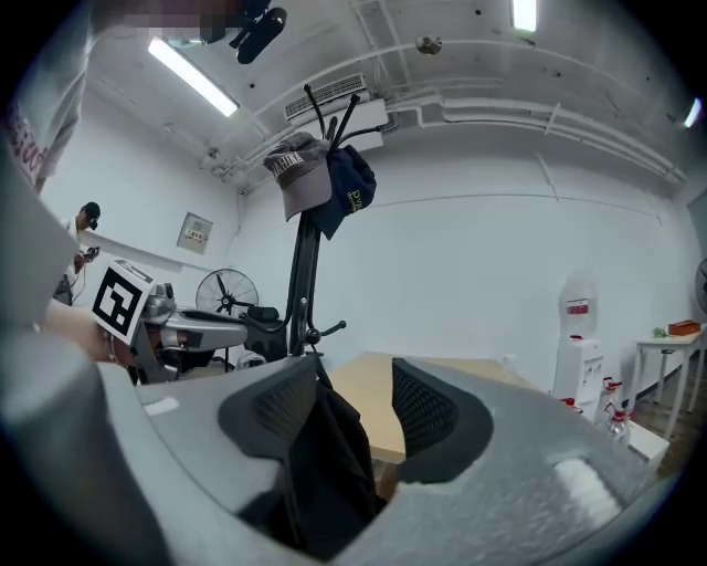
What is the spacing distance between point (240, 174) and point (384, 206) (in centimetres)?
235.6

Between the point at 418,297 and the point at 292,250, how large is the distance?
144.3 cm

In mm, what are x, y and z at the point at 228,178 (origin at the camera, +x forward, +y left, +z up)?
(2094, 2050, 1597)

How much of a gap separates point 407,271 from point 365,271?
0.361 meters

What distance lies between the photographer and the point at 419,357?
1143 mm

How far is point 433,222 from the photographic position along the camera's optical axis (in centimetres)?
130.5

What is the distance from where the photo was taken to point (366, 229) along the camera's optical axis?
5.047ft

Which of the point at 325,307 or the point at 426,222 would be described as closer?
the point at 426,222

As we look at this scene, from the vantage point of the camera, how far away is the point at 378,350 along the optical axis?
4.175 feet

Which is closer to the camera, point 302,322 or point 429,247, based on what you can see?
point 302,322

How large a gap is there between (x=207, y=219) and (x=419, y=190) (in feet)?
9.452

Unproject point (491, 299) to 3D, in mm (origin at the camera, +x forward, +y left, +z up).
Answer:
(1029, -1014, -166)

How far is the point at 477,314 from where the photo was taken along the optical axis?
1.049 m

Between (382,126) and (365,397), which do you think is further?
(382,126)

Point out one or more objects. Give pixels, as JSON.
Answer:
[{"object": "bag", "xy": [326, 464]}]

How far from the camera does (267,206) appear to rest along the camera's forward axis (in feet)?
7.352

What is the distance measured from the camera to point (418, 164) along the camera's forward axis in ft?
4.778

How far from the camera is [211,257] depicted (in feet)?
6.751
